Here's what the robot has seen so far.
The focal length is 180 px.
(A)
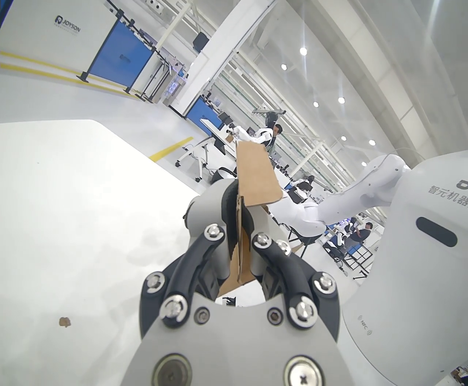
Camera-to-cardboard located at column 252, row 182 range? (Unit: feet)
0.4 ft.

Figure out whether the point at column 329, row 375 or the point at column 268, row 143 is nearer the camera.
The point at column 329, row 375.

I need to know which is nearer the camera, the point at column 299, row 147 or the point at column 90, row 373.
The point at column 90, row 373.

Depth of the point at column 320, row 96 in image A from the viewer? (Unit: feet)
16.5 ft.

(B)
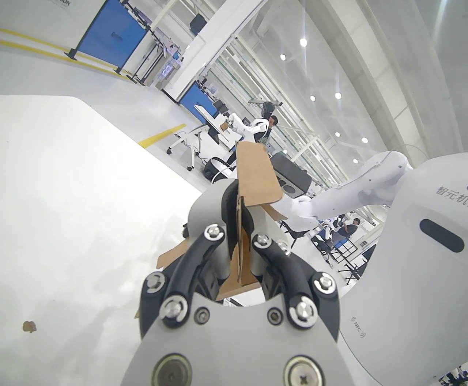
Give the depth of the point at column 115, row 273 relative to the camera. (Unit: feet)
0.9 ft.

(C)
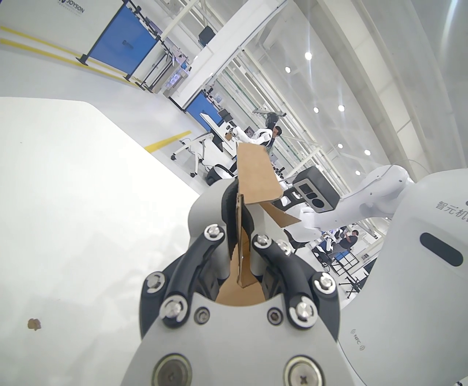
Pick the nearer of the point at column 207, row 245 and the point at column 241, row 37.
The point at column 207, row 245.

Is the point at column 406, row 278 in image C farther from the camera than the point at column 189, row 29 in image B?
No.

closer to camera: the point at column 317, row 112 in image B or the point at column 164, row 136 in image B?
The point at column 164, row 136 in image B.

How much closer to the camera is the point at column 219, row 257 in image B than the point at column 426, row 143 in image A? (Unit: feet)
12.6 ft.

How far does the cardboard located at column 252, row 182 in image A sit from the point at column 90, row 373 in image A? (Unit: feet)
0.9 ft.

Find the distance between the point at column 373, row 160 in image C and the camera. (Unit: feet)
17.6 ft.

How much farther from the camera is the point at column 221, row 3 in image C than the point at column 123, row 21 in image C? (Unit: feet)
6.3 ft.

